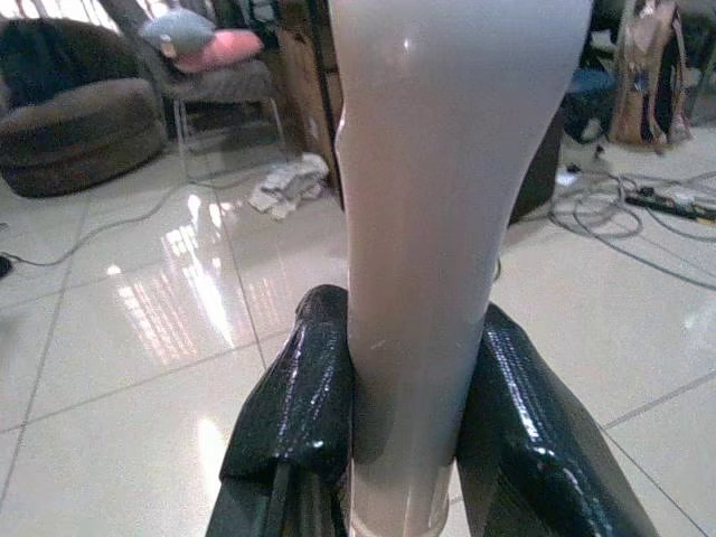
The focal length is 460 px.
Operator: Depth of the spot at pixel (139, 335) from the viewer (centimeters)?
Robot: Close to 113.7 cm.
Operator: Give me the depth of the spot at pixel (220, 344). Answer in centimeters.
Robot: It's about 107.8 cm away.
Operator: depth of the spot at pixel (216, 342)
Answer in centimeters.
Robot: Estimated at 108.3 cm.
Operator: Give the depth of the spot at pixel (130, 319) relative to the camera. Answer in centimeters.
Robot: Close to 118.7 cm.
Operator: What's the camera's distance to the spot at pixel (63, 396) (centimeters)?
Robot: It's about 100.8 cm away.
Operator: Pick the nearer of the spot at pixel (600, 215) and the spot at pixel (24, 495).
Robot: Looks like the spot at pixel (24, 495).
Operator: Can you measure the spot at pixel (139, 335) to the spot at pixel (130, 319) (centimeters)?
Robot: 7.8 cm or so.
